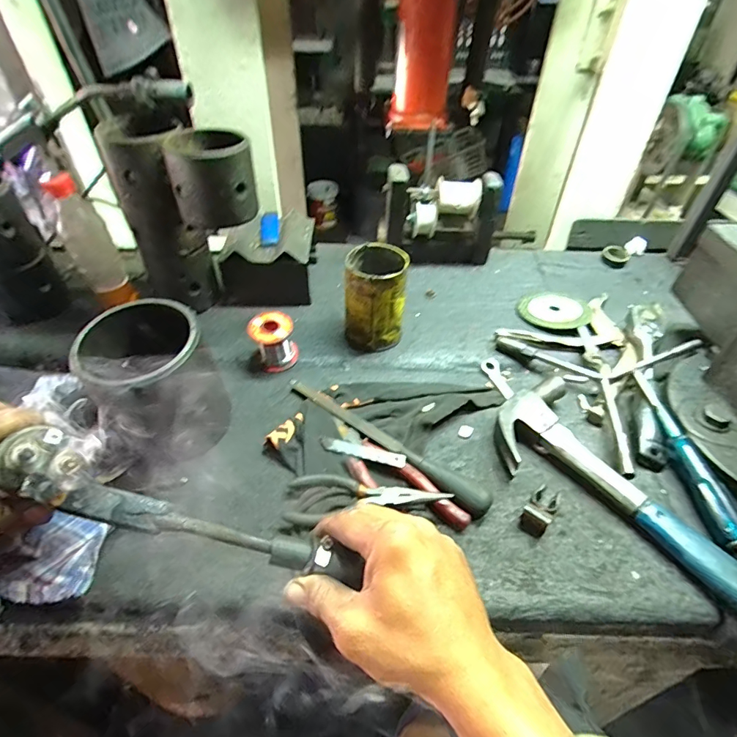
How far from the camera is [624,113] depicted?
2.431 feet

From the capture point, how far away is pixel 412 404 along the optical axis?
511 mm

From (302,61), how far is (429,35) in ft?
6.000

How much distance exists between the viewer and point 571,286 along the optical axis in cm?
70.3

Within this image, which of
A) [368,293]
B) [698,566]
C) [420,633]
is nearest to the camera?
[420,633]

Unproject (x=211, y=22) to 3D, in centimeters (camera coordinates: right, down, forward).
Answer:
(-23.1, -50.9, 65.5)

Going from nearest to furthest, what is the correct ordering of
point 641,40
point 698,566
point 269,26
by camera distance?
point 698,566
point 641,40
point 269,26

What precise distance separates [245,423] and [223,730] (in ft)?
2.733

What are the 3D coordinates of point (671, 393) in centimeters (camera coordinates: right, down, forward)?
(33.7, 2.8, 49.6)

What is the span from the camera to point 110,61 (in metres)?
1.884

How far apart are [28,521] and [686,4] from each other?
0.992 meters

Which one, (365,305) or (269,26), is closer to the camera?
(365,305)

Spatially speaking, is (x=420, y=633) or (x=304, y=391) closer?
(x=420, y=633)

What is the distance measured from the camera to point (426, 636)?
0.776 ft

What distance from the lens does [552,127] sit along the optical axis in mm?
1018

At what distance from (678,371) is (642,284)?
0.796 feet

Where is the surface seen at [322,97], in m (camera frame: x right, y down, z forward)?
(-0.258, -1.529, 2.512)

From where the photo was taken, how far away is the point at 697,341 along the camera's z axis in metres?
0.544

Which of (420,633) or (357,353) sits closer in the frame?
(420,633)

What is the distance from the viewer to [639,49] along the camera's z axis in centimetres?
68.2

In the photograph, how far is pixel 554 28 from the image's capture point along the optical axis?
89.7 cm

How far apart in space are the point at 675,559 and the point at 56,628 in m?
0.536

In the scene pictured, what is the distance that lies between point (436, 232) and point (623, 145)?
393 millimetres
